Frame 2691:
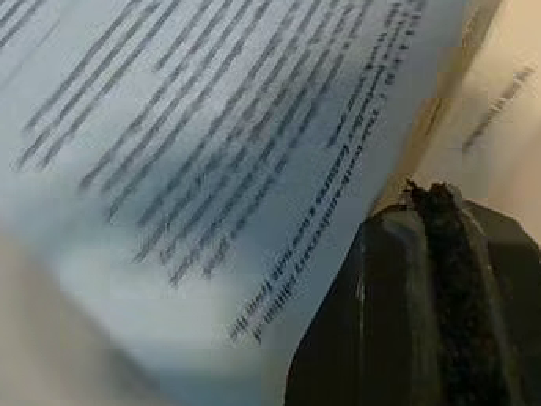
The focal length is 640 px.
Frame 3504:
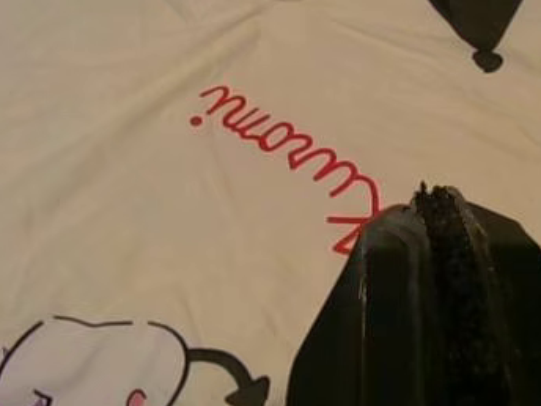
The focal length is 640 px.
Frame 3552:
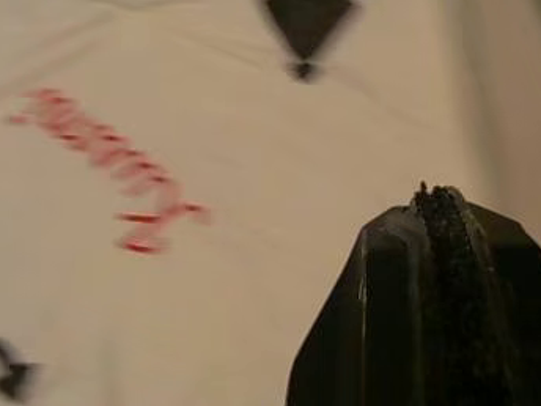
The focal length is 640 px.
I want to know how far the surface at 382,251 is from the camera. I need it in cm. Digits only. 8.1
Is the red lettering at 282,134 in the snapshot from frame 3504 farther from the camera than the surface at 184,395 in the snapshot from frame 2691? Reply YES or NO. YES
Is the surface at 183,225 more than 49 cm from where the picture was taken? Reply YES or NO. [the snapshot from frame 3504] NO
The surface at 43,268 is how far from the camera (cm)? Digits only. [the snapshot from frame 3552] 36.1
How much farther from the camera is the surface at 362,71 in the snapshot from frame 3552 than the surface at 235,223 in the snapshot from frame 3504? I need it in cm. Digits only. 5.7
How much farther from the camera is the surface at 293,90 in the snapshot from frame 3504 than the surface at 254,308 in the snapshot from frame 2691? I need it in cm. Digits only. 27.2
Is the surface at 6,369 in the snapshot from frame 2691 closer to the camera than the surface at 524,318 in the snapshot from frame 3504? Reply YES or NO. NO
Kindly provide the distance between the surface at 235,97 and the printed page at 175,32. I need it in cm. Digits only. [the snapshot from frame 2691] 2.1
